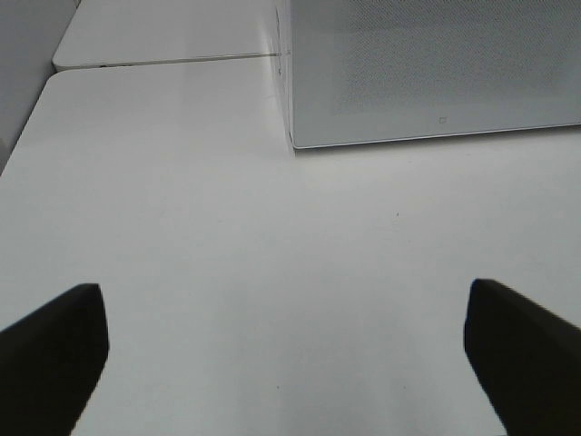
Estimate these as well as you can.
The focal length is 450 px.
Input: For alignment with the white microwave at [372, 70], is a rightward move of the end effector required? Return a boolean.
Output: True
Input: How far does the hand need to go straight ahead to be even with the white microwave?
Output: 366 mm.
